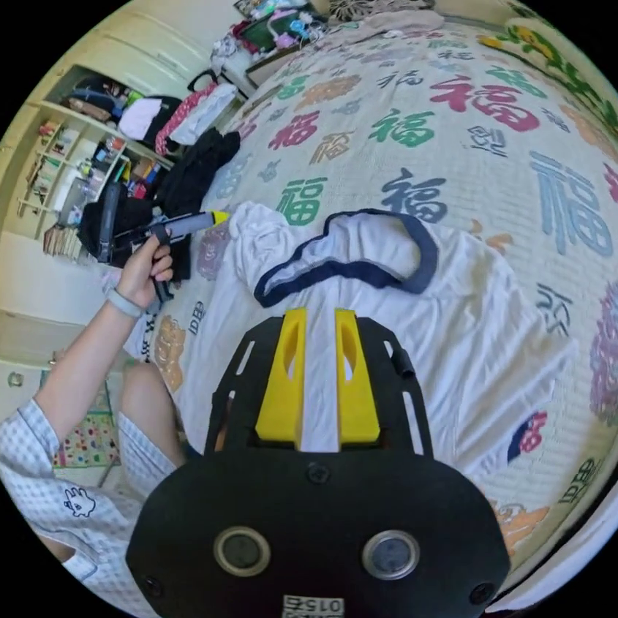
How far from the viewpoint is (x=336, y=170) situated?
260 mm

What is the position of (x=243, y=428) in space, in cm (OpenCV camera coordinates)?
(-2.2, 3.9, 6.0)

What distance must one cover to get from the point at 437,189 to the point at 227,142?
51.3 cm

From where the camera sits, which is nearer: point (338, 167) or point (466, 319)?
point (466, 319)

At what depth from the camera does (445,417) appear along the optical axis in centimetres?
15.0

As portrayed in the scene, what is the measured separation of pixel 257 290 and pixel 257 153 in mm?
355

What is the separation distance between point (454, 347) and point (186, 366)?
44.7cm

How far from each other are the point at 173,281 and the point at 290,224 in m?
0.353

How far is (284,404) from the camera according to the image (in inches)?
2.65

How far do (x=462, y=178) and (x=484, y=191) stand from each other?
3.0 cm

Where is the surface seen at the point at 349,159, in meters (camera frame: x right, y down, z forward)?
(0.055, -0.219, 0.252)

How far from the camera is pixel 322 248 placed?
24.5 cm

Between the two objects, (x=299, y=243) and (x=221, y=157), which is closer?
(x=299, y=243)

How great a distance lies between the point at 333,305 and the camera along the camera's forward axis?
226mm

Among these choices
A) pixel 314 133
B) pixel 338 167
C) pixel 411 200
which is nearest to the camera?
pixel 411 200

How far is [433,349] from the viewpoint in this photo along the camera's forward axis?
0.168m

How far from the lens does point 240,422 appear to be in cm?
6.1

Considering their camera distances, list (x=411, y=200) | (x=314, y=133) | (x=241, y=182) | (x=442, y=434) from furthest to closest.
1. (x=241, y=182)
2. (x=314, y=133)
3. (x=411, y=200)
4. (x=442, y=434)

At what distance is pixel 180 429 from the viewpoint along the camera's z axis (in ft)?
1.411

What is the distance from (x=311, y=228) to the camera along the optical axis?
0.262 meters

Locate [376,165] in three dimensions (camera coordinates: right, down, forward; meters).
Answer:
(0.086, -0.191, 0.227)

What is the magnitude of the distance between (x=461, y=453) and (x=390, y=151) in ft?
1.204
